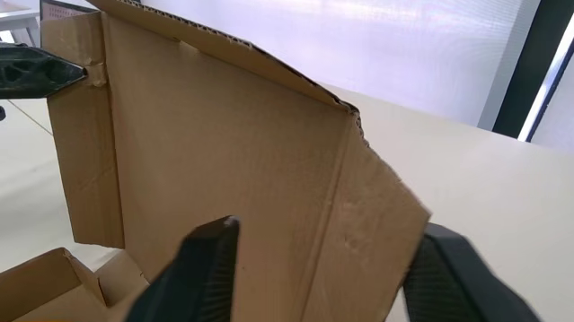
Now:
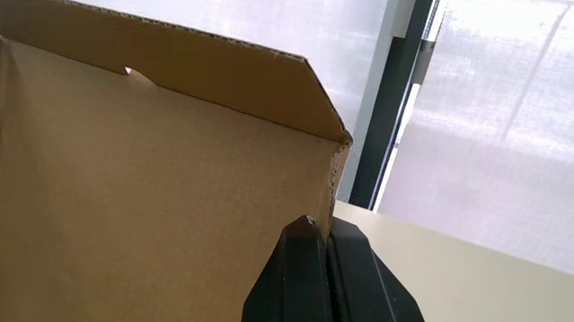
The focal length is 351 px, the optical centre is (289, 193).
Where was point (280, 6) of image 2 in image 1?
out of view
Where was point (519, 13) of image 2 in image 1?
out of view
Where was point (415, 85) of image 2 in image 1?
out of view
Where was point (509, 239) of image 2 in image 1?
out of view
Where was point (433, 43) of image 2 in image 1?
out of view
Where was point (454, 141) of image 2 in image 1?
out of view
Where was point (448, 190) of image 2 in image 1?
out of view
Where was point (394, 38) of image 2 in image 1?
out of view
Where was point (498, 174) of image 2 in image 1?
out of view
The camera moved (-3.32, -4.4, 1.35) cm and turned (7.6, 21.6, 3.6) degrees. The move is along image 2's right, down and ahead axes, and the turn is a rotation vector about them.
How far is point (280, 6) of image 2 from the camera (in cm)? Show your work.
In image 1: out of view, so can't triangulate
Depth by eye ≈ 61.0 cm
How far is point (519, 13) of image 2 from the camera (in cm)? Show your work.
In image 1: out of view, so can't triangulate
Depth by eye ≈ 50.8 cm
